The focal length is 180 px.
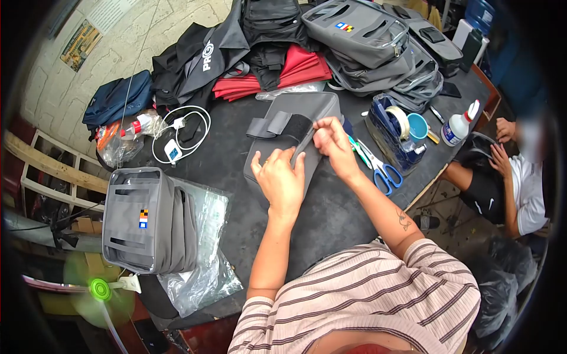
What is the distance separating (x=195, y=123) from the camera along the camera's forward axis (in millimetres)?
650

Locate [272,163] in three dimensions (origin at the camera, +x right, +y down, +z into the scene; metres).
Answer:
(-0.011, -0.020, 0.289)

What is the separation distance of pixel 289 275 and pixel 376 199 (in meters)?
0.299

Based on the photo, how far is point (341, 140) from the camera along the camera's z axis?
0.959 feet

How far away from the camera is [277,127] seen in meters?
0.345

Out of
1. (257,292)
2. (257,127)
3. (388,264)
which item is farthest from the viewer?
(257,127)

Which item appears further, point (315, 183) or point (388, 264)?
point (315, 183)

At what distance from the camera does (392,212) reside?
0.992 ft

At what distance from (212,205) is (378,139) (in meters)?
0.529

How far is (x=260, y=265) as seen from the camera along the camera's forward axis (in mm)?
322

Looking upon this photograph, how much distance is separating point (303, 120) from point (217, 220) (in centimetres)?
37.8

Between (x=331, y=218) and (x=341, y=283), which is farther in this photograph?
(x=331, y=218)

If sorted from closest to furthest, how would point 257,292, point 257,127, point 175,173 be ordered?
point 257,292
point 257,127
point 175,173

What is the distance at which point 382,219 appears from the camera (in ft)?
1.007

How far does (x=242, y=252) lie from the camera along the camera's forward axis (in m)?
0.474

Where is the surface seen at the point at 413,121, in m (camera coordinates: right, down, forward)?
(0.403, -0.164, 0.420)

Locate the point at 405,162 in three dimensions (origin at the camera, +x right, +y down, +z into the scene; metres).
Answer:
(0.317, -0.036, 0.380)

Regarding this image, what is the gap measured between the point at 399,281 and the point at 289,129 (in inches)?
12.13

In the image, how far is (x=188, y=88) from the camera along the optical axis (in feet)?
1.798

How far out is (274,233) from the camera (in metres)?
0.304

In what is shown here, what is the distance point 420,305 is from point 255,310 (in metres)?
0.256

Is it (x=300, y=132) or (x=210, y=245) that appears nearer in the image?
(x=300, y=132)

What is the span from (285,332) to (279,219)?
7.18 inches
